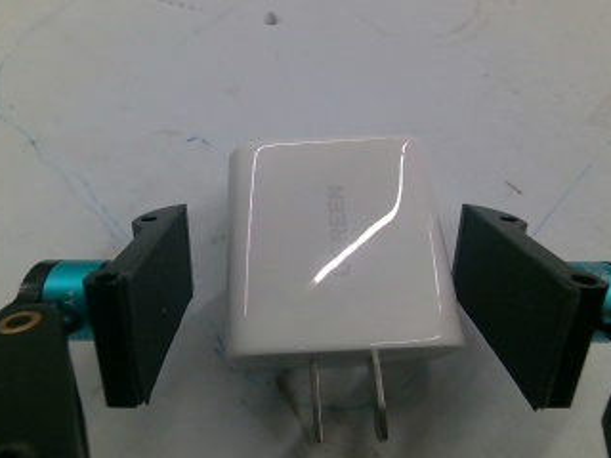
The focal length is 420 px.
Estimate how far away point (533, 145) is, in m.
0.126
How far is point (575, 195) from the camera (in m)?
0.118
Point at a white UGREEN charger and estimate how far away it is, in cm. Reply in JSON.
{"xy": [344, 292], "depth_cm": 8.0}
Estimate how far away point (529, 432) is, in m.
0.093
